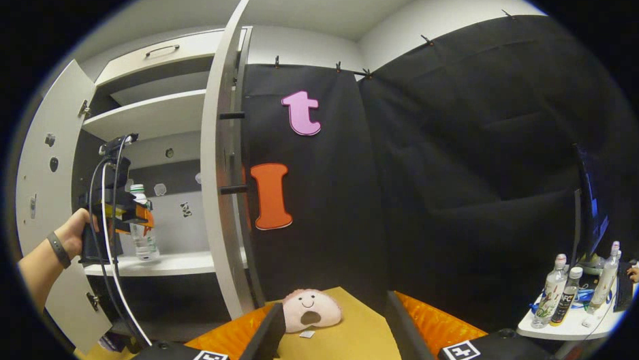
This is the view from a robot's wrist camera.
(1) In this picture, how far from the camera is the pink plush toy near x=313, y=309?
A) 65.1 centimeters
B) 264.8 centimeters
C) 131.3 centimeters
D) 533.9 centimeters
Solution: A
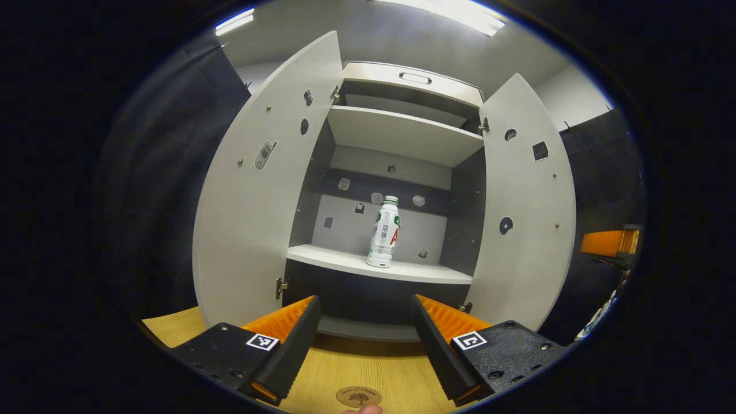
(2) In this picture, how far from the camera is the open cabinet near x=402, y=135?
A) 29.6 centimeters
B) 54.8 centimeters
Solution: B
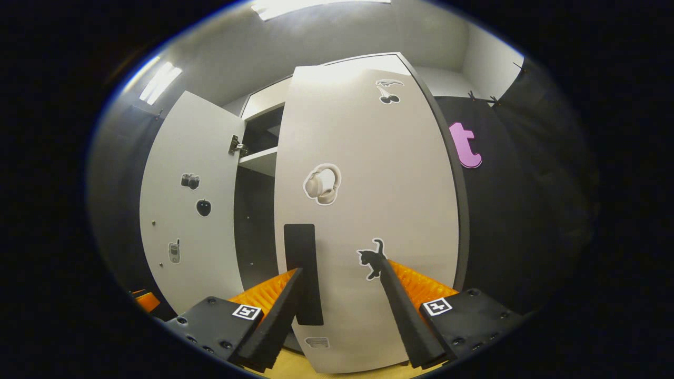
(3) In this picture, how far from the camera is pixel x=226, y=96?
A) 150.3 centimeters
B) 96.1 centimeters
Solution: A
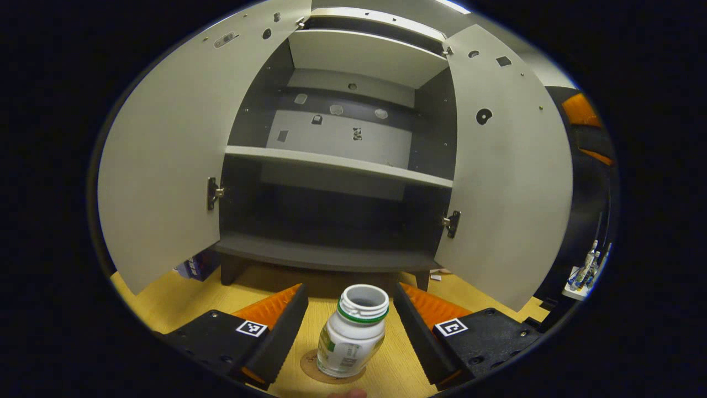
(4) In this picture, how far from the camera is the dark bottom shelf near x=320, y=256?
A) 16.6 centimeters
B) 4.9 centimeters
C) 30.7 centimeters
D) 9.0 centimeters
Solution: C
